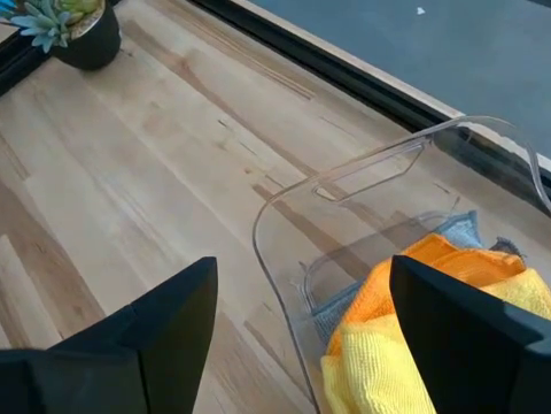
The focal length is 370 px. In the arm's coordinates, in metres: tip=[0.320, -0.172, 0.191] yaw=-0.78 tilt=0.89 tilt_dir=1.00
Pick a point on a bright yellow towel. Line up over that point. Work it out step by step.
Bright yellow towel: at (375, 368)
Going straight down, the gripper lands at: (343, 338)
Offset right in the picture ≈ 0.015 m
Offset up in the picture ≈ -0.016 m
Picture right, in the arm's axes = (cos(yaw), sin(yaw)) = (cos(-0.78), sin(-0.78)) = (0.711, -0.703)
Picture up, in the arm's axes = (-sin(yaw), cos(yaw)) = (0.703, 0.711)
Move = offset right × picture right + offset up × picture up = 0.015 × (0.711, -0.703) + (-0.016) × (0.703, 0.711) = (-0.001, -0.022) m
Target = tip + move = (0.320, -0.172) + (-0.001, -0.022) = (0.319, -0.194) m
Distance to move = √((-0.001)² + (-0.022)²) = 0.022 m
Lined up already (within 0.02 m)? 0.022 ≥ 0.02, so no
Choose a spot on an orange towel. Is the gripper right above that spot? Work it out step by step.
Orange towel: at (466, 265)
Going straight down, the gripper lands at: (343, 338)
Offset right in the picture ≈ 0.081 m
Offset up in the picture ≈ 0.048 m
Picture right, in the arm's axes = (cos(yaw), sin(yaw)) = (cos(-0.78), sin(-0.78)) = (0.711, -0.703)
Picture up, in the arm's axes = (-sin(yaw), cos(yaw)) = (0.703, 0.711)
Move = offset right × picture right + offset up × picture up = 0.081 × (0.711, -0.703) + 0.048 × (0.703, 0.711) = (0.091, -0.023) m
Target = tip + move = (0.320, -0.172) + (0.091, -0.023) = (0.411, -0.195) m
Distance to move = √(0.091² + (-0.023)²) = 0.094 m
Lined up (within 0.02 m)? 0.094 ≥ 0.02, so no
